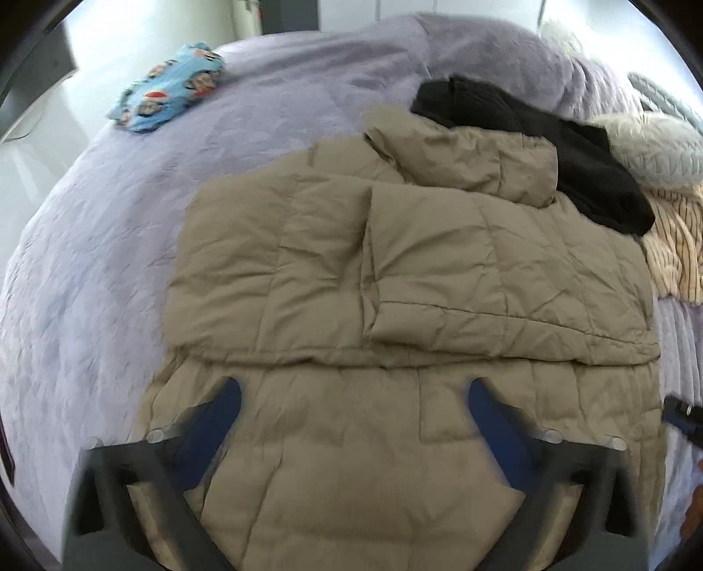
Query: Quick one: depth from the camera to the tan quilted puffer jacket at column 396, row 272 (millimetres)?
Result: In this image, the depth of the tan quilted puffer jacket at column 396, row 272 is roughly 189mm.
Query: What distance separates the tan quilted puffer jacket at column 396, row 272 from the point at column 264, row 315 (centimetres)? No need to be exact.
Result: The segment joining the tan quilted puffer jacket at column 396, row 272 and the point at column 264, row 315 has a length of 10cm.
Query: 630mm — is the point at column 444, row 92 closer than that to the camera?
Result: yep
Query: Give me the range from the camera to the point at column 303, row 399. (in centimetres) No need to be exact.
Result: In this image, the depth of the point at column 303, row 399 is roughly 17cm.
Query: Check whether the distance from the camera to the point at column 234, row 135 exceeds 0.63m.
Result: nope
